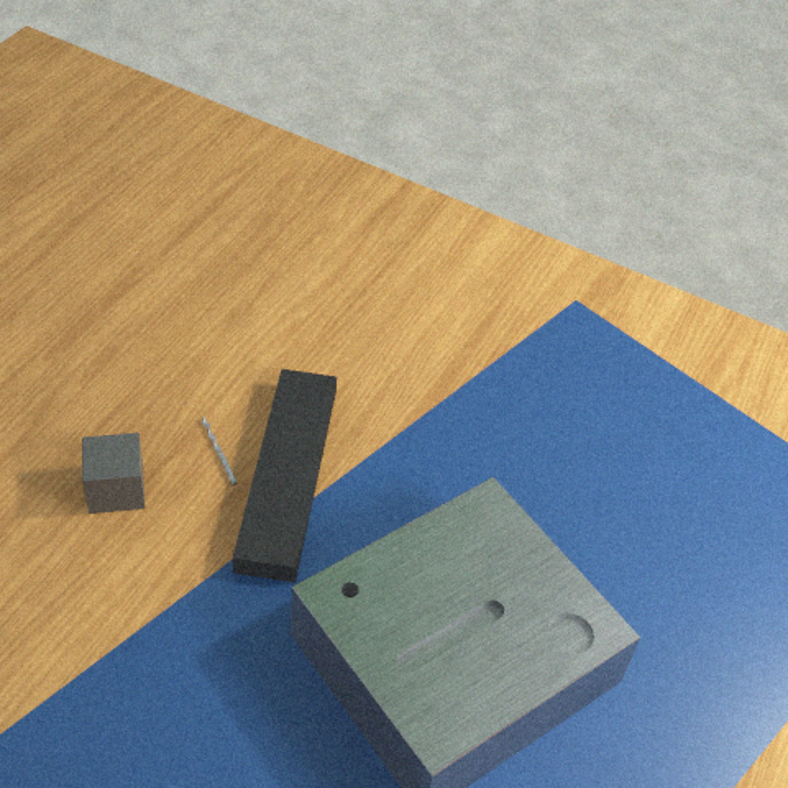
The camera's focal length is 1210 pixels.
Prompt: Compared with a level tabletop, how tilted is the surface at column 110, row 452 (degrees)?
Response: 0

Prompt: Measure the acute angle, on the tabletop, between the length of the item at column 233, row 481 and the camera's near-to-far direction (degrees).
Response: 30

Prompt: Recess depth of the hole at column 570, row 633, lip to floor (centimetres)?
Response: 0.3

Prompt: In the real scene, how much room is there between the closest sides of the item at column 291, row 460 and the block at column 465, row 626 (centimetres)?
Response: 2.5

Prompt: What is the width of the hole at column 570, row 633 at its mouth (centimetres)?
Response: 2.2

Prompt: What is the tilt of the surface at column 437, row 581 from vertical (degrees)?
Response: 90

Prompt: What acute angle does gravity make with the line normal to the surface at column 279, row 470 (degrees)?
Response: 0

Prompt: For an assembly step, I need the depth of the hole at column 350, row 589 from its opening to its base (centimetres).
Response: 1.2

